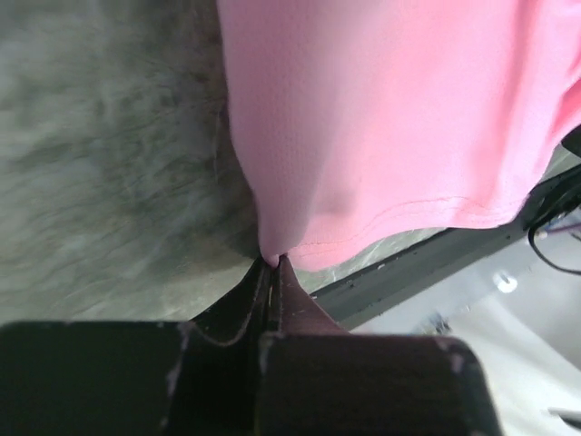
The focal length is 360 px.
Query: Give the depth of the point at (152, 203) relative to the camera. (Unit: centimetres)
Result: Approximately 9.7cm
